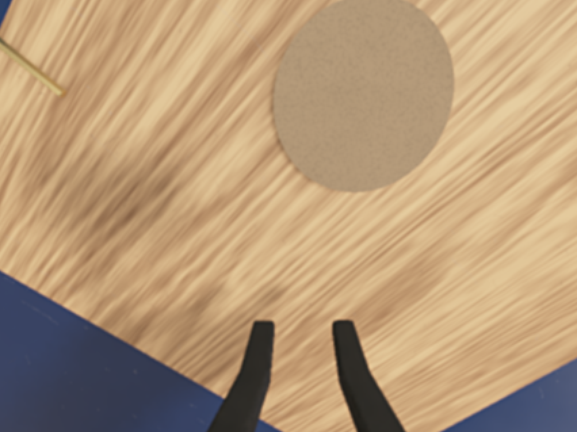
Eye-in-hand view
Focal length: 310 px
Input: how much to move the arm left or right and up or down so it lines up with the coaster at pixel x=363, y=92
[millimetres]
Output: 30 mm right; 96 mm up
Input: How far do the fingertips need to slide left or right to match up with the hex key at pixel x=14, y=54 (millimetres)?
Output: 138 mm left
Input: What vertical offset, in the gripper frame, lies between the hex key at pixel x=14, y=54 and the gripper's approach axis (millimetres)?
Output: 112 mm up
Input: How far from the camera would you say the coaster at pixel x=363, y=92 is (millimetres)?
Output: 159 mm
